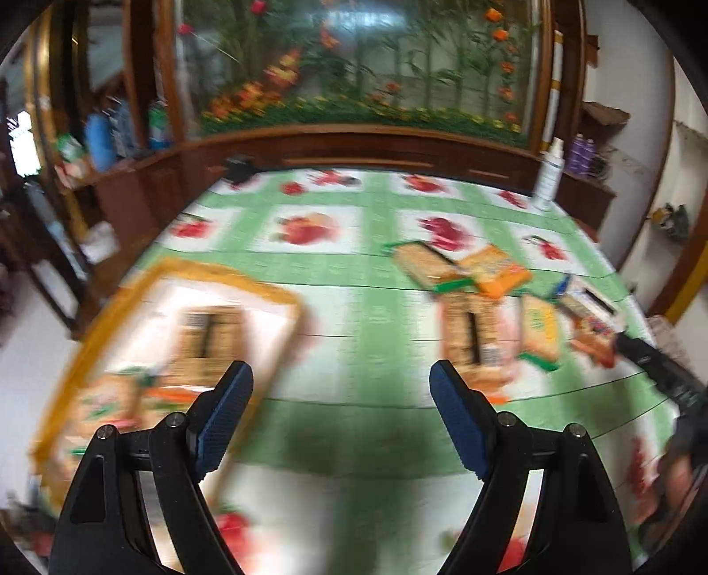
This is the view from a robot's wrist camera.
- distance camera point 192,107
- Point 192,107 sits about 97.3 centimeters away.
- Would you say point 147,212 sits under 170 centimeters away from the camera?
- Yes.
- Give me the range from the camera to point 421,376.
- 21.8 centimeters.
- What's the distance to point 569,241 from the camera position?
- That's 38.3 centimeters.
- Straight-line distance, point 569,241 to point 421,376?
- Estimated: 44.2 centimeters.
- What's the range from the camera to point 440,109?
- Its depth is about 98.5 centimeters.
